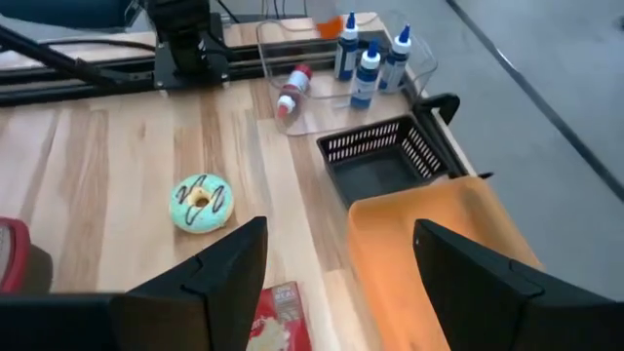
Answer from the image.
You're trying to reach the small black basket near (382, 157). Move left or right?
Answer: right
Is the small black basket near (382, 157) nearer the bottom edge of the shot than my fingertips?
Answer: no
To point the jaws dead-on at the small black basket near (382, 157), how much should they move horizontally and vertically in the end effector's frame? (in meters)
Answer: right: 0.100, down: 0.091
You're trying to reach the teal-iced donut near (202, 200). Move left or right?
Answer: left
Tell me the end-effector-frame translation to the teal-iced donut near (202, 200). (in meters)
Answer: left: 0.158, down: 0.122, forward: 0.290
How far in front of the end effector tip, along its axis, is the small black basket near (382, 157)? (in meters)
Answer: 0.383
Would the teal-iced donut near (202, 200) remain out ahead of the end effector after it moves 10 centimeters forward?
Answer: yes
